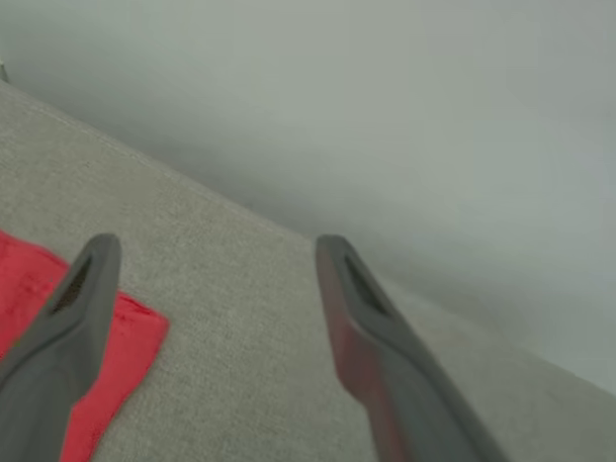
Which is closer: the pale wall at pixel 376,12, the spot at 108,449? Tell me briefly.

The spot at 108,449 is nearer.

Is the spot at 612,207 or is the spot at 173,244 the farther one from the camera? Tell me briefly.

The spot at 612,207, by depth.

Which is at less depth: the spot at 46,151 or the spot at 323,97? Tell me briefly.

The spot at 46,151 is nearer the lens.

